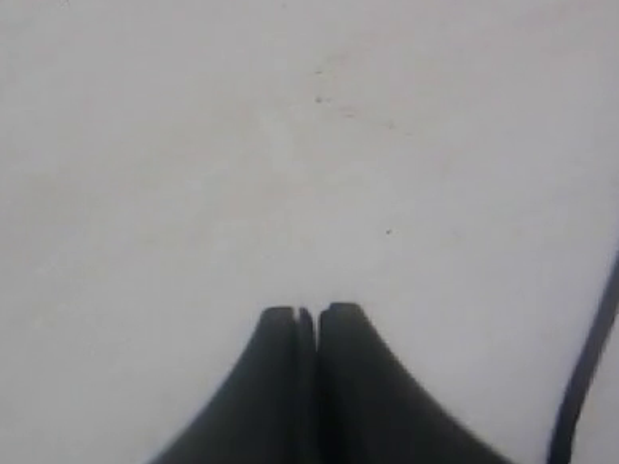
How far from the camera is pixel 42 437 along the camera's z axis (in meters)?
0.328

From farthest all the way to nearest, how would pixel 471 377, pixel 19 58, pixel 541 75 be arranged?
pixel 19 58 > pixel 541 75 > pixel 471 377

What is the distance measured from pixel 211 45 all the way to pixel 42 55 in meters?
0.086

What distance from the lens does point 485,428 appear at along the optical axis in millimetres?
302

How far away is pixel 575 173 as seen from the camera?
1.067 ft

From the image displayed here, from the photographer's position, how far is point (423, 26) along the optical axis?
356 millimetres

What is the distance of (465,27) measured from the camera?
0.353 metres

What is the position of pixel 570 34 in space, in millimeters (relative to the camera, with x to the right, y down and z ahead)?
(115, -87, 344)

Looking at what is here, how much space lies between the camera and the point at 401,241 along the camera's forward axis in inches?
12.94

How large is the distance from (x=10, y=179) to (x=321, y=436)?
0.300 meters

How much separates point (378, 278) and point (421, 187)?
4.4 centimetres

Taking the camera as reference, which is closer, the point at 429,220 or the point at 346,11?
the point at 429,220

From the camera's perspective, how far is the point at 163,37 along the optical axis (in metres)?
0.377

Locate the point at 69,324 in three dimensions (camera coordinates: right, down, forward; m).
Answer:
(-0.103, 0.039, 0.341)

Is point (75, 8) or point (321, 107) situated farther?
point (75, 8)

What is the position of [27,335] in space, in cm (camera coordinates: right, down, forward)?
(-12.1, 4.4, 34.3)

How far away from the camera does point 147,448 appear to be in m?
0.320

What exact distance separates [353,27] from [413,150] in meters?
0.069

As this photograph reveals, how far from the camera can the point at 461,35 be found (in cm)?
35.2

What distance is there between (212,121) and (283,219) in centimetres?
5.9

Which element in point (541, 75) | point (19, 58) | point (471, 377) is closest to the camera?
point (471, 377)

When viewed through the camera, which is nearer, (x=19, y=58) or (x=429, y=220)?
(x=429, y=220)

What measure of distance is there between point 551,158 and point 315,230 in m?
0.104
